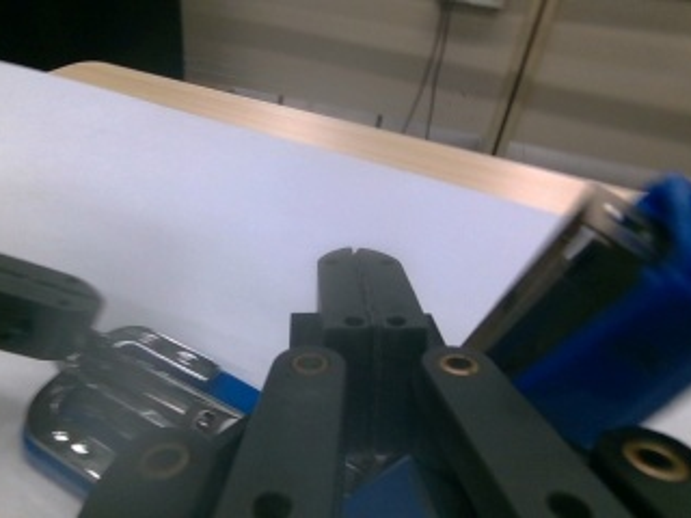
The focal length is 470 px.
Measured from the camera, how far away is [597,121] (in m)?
1.270

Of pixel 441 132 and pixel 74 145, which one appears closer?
pixel 74 145

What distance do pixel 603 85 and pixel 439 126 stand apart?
415 millimetres

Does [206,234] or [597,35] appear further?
[597,35]

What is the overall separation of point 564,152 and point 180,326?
136.6cm

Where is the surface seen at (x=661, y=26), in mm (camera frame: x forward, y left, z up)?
(1117, -718, 530)

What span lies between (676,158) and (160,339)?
4.736ft

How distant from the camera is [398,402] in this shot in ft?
0.262

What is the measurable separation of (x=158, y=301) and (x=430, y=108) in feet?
4.162

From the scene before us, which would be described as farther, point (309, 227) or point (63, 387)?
point (309, 227)

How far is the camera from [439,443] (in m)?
0.066

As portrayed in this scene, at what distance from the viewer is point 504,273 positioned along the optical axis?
246mm

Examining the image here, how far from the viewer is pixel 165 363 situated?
161 mm

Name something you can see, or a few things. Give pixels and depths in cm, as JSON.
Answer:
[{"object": "blue stapler", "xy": [124, 398], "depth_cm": 14.6}]

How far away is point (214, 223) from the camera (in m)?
0.256

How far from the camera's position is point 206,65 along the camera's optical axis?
58.04 inches

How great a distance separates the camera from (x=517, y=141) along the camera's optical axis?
136.4 centimetres

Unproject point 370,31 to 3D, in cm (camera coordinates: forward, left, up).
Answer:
(127.1, -6.5, 61.6)
